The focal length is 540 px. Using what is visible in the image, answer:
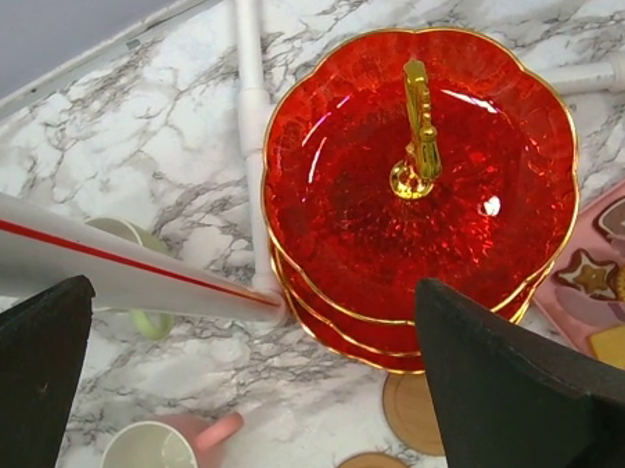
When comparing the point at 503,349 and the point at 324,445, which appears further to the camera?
the point at 324,445

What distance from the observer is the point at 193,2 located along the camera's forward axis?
0.605 m

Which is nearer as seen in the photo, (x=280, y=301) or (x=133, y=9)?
(x=280, y=301)

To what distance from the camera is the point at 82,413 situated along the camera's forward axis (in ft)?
1.736

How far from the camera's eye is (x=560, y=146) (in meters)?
0.269

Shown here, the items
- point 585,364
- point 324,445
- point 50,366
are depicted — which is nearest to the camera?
point 585,364

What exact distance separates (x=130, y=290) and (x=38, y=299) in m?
0.062

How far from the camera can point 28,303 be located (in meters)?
0.118

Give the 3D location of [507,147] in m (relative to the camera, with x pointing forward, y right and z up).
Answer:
(0.283, 0.100, 0.044)

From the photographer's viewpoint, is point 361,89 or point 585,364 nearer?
point 585,364

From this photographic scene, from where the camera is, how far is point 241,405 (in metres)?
0.512

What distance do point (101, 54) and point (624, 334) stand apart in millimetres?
600

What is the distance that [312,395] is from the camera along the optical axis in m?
0.506

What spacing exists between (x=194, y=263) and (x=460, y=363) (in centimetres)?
45.3

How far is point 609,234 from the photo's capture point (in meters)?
0.493

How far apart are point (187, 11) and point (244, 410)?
1.437 ft

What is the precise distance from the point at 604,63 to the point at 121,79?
489mm

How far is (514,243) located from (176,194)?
1.237 ft

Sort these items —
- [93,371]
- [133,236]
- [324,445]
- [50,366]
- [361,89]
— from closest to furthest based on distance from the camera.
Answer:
[50,366]
[361,89]
[133,236]
[324,445]
[93,371]

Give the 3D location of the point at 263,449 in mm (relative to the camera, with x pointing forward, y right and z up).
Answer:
(502, -45, -198)

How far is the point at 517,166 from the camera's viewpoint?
11.03 inches

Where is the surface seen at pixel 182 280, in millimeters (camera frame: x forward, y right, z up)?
(235, -57, -20)

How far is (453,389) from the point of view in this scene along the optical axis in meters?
0.120
